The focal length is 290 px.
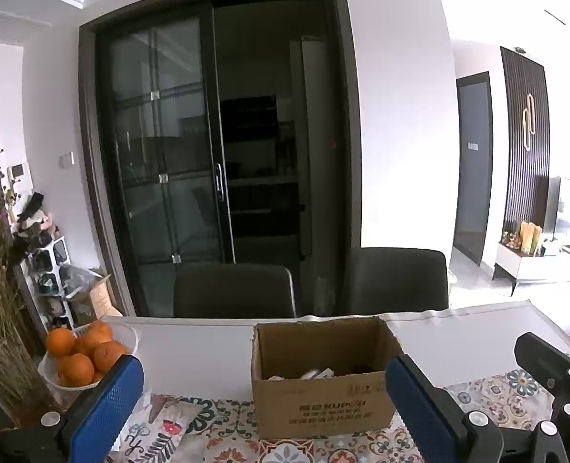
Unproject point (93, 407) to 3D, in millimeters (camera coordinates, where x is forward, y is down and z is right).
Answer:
(65, 53, -60)

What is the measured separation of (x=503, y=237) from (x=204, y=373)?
291.2cm

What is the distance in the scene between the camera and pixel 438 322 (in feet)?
2.338

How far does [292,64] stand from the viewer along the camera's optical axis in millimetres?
1548

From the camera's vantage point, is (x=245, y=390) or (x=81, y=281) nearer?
(x=245, y=390)

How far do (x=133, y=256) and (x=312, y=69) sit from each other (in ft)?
5.335

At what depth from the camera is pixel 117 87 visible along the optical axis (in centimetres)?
143.2

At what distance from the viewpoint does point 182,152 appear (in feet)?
5.152

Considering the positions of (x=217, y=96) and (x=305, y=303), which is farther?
(x=305, y=303)

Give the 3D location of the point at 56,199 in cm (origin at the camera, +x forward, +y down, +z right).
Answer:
(151.5, -27.5, -149.9)

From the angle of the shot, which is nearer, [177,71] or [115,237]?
[177,71]

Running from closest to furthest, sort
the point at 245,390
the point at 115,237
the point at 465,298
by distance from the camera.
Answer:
the point at 245,390 → the point at 115,237 → the point at 465,298

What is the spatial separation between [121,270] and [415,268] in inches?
68.20

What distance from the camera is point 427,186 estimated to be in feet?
4.922

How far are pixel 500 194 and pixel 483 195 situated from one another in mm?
772

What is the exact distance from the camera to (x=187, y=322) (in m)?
0.774

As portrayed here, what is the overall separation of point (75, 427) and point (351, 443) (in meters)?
0.483

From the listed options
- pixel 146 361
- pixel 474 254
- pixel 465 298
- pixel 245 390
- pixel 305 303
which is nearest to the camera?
pixel 245 390

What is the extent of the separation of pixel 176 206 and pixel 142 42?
1.089 metres

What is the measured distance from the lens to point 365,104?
1384 millimetres

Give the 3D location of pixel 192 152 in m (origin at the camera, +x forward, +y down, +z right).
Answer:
(1.571, -0.458, -0.515)

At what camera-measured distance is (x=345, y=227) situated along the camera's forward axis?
1.678 metres

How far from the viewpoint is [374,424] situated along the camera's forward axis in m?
0.402
